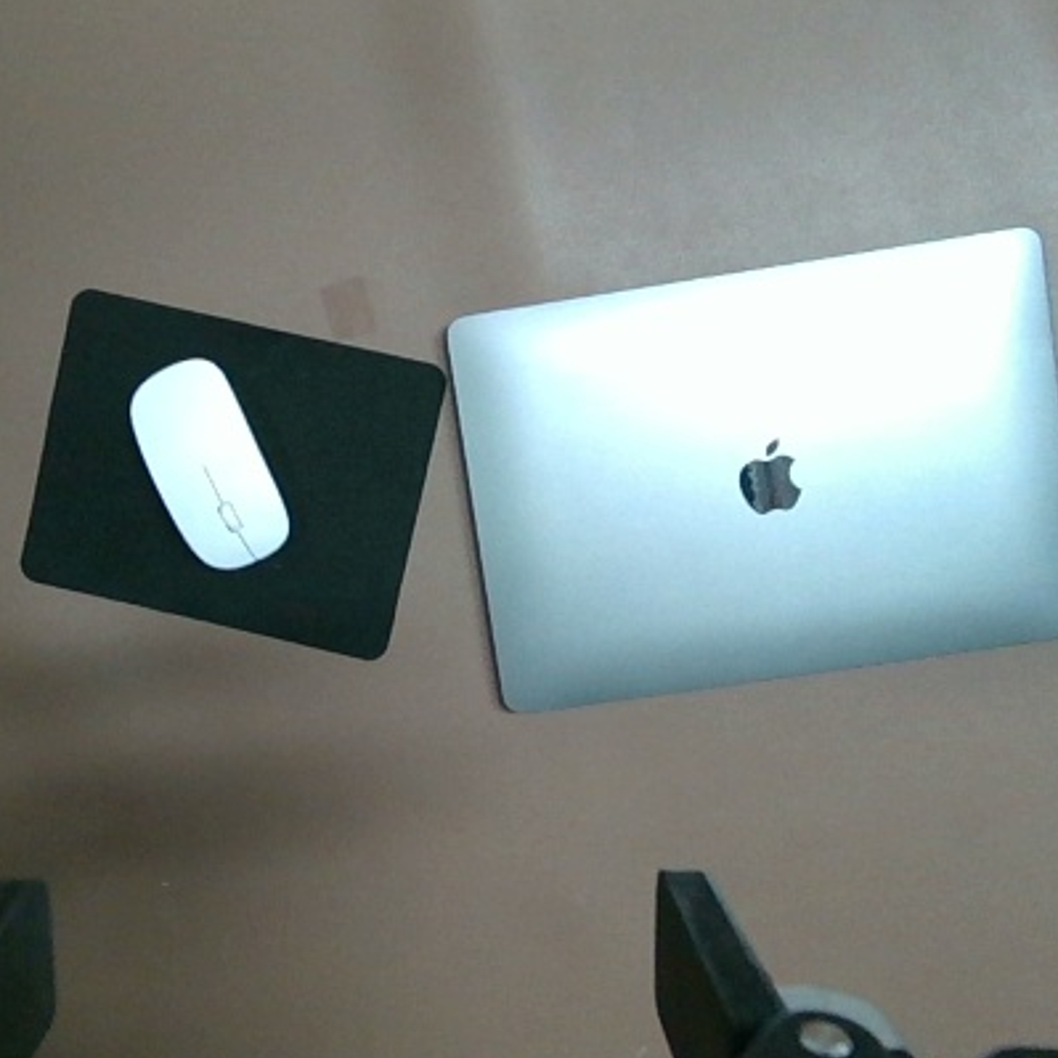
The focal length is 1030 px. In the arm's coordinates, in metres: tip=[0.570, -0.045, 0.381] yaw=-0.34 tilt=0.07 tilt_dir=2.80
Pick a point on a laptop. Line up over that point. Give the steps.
Laptop: at (791, 470)
Where the gripper would land: (458, 562)
Offset right in the picture ≈ 0.172 m
Offset up in the picture ≈ 0.047 m
Picture right, in the arm's axes = (cos(yaw), sin(yaw)) = (cos(-0.34), sin(-0.34)) = (0.943, -0.333)
Picture up, in the arm's axes = (-sin(yaw), cos(yaw)) = (0.333, 0.943)
Move = offset right * picture right + offset up * picture up = 0.172 * (0.943, -0.333) + 0.047 * (0.333, 0.943) = (0.178, -0.013) m
Goal = tip + move = (0.570, -0.045) + (0.178, -0.013) = (0.748, -0.058) m
Length of the move = sqrt(0.178^2 + (-0.013)^2) = 0.178 m
Lined up to begin with (within 0.02 m)? 0.178 >= 0.02, so no
